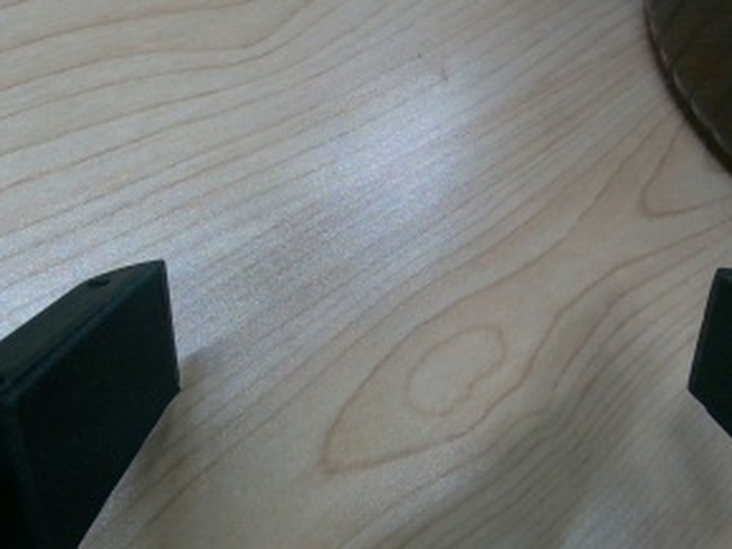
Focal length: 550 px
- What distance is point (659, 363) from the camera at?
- 4.6 in
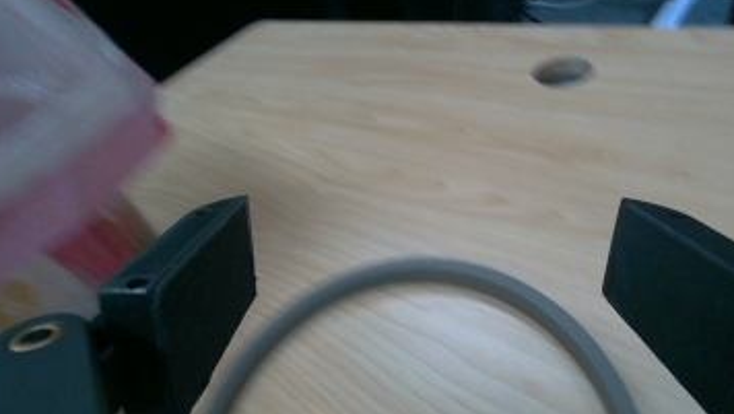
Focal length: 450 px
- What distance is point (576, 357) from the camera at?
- 8.3 in
